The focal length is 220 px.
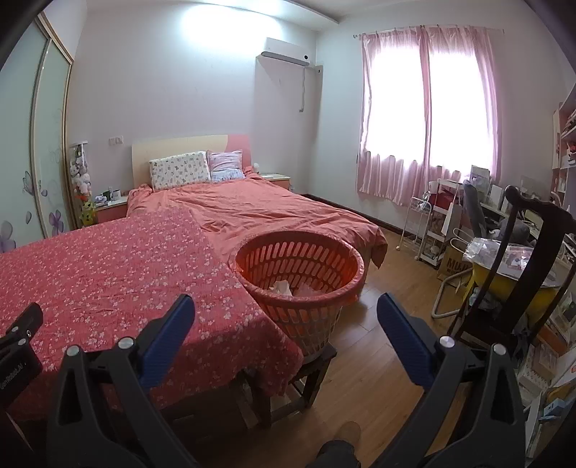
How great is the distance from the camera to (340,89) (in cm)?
262.3

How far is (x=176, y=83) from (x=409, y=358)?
9.651ft

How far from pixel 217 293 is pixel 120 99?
2.719 m

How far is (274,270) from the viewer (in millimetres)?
597

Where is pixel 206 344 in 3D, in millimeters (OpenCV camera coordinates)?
(-101, 136, 241)

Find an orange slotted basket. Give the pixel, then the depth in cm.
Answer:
(300, 273), 61.3 cm

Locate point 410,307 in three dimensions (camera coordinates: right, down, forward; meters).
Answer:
(0.862, 0.499, 1.320)

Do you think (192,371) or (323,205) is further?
(323,205)

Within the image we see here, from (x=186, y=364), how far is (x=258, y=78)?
3232 millimetres

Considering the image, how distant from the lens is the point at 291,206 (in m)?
1.624

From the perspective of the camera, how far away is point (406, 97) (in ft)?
6.119

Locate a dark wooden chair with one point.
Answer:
(539, 262)

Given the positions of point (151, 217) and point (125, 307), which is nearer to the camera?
point (125, 307)

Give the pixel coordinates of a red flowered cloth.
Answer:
(118, 273)

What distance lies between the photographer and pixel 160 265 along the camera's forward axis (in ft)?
1.227

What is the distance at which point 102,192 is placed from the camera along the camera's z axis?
1.861m

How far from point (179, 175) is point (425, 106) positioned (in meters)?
2.744

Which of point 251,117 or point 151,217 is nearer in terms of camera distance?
point 151,217

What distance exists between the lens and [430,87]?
5.131 feet

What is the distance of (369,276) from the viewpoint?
1667 mm

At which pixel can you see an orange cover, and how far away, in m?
[259,205], 1.668 m
